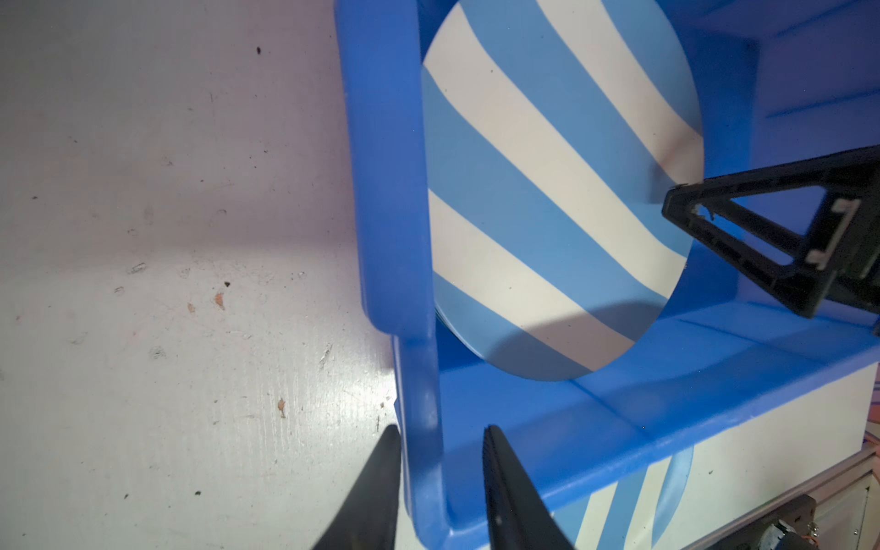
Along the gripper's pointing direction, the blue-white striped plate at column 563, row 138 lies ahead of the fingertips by 4.3 in.
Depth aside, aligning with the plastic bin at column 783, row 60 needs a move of 11.2 in to the right and 4.7 in up.
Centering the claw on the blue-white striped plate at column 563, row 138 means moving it 2.6 in to the right and 2.9 in up.
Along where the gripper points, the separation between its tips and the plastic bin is 9.2 in.
